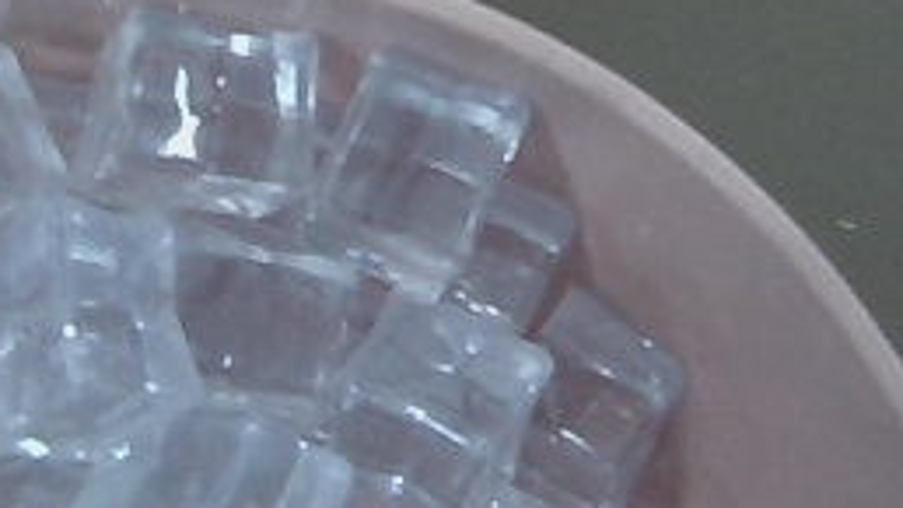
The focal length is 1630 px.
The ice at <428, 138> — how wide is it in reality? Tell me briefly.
Looks like 0.020 m.
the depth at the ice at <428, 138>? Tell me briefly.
I'd say 0.194 m.
